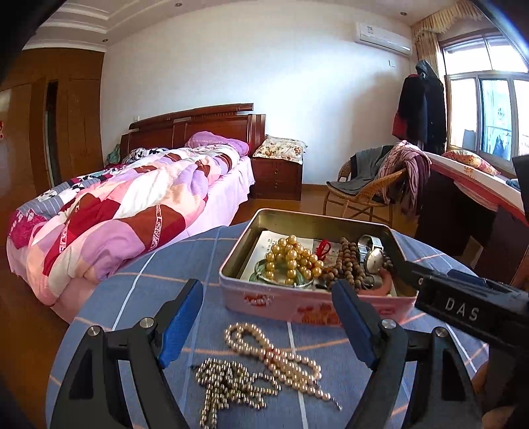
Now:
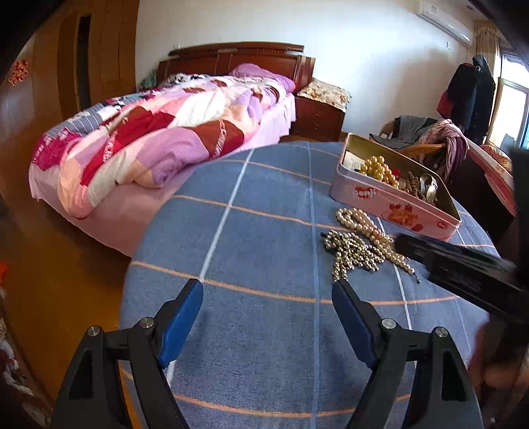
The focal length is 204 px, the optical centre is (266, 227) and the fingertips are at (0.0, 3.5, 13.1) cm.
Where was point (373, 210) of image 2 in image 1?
[279, 316]
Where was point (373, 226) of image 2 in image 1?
[267, 346]
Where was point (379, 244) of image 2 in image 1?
[275, 369]
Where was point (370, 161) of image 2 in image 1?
[278, 246]
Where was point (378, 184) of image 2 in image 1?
[270, 290]
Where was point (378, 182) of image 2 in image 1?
[270, 287]
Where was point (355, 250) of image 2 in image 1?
[229, 386]
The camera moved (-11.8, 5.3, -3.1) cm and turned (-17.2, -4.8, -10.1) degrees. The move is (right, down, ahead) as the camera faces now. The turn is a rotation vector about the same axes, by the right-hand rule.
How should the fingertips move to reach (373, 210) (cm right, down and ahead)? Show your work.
In image 1: (279, 316)
Lens distortion: too large to triangulate
Depth by eye: about 23.5 cm
Right of the camera: about 13.6 cm
Down from the camera: about -2.2 cm
From the fingertips = (right, down, depth) - fingertips = (13.6, -2.2, 23.5) - (0.0, 3.5, 13.1) = (13.6, -5.7, 10.4) cm
Would the fingertips close on that exact spot? no
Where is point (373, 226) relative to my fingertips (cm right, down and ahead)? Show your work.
In image 1: (267, 346)
Lens distortion: too large to triangulate
Depth by eye: about 20.7 cm
Right of the camera: about 11.9 cm
Down from the camera: about -0.2 cm
From the fingertips = (right, down, depth) - fingertips = (11.9, -0.2, 20.7) - (0.0, 3.5, 13.1) = (11.9, -3.7, 7.6) cm
Would the fingertips close on that exact spot? no
